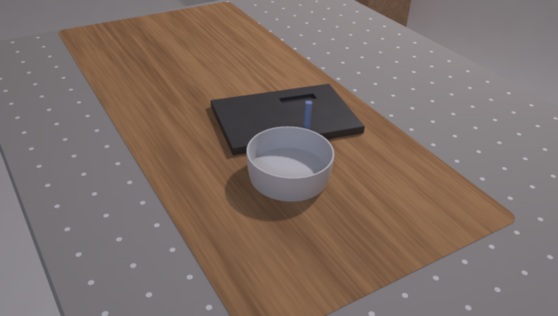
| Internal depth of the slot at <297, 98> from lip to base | 0.004 meters |
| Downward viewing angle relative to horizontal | 37° |
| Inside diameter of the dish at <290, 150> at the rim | 0.072 meters |
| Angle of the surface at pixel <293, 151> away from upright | 89° |
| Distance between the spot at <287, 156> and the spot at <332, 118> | 0.076 meters |
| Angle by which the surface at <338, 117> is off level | 0° |
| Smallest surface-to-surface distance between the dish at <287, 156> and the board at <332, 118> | 0.006 meters |
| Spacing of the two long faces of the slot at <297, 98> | 0.011 meters |
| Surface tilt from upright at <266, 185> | 5° |
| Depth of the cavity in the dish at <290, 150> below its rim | 0.022 meters |
